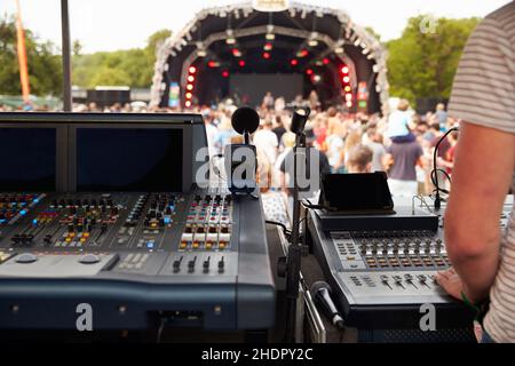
> What depth would a depth sensor at the camera report for the computer monitor at (129, 159), in m?
2.55
> I'm curious how long the computer monitor at (129, 159) is. [m]
0.31
